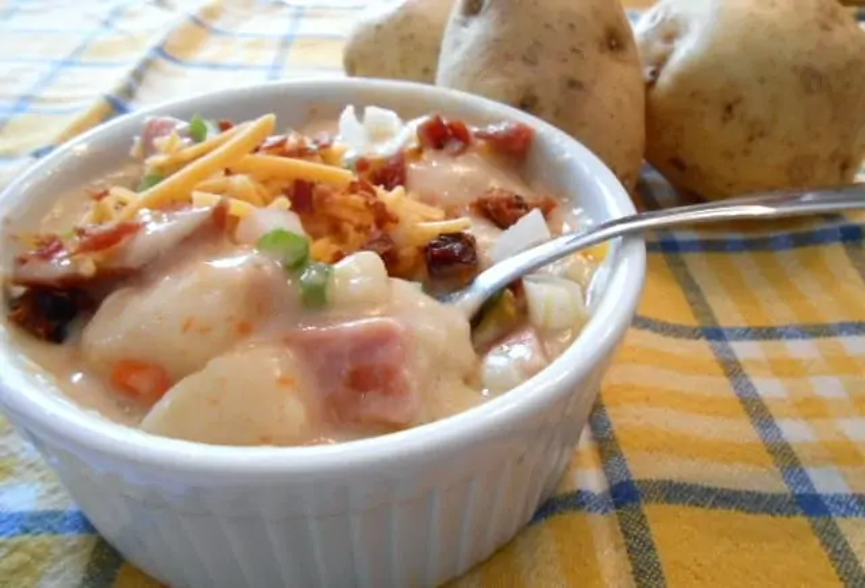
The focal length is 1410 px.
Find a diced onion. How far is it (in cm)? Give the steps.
Position in the image: (375, 133)
Endpoints: (339, 133), (415, 133)
Span in the image = 415 - 339 = 76 px
Actual span ≈ 1.5 cm
Depth = focal length * actual span / span in the image = 1410 * 1.5 / 76 = 27.8 cm
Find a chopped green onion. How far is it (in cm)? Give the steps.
Position in the image: (496, 319)
Endpoints: (476, 348), (512, 292)
Span in the image = sqrt((512 - 476)^2 + (348 - 292)^2) = 67 px
Actual span ≈ 1.1 cm
Depth = focal length * actual span / span in the image = 1410 * 1.1 / 67 = 23.1 cm
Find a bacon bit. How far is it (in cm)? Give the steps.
Position in the image: (508, 206)
Endpoints: (472, 207), (554, 206)
Span in the image = sqrt((554 - 472)^2 + (207 - 206)^2) = 82 px
Actual span ≈ 1.5 cm
Depth = focal length * actual span / span in the image = 1410 * 1.5 / 82 = 25.8 cm
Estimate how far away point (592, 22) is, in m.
0.296
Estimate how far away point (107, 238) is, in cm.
23.0
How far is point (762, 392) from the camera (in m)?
0.271
